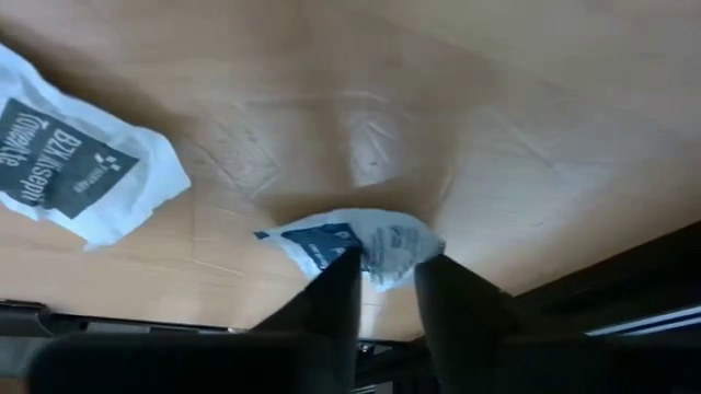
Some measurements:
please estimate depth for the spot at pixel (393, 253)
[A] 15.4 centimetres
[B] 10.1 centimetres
B
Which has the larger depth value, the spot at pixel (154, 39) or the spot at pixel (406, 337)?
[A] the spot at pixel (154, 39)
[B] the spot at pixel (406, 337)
B
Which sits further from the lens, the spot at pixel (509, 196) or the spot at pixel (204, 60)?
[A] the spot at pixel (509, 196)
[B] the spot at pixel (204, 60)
A
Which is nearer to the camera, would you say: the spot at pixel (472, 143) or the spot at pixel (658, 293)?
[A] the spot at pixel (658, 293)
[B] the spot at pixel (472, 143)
B
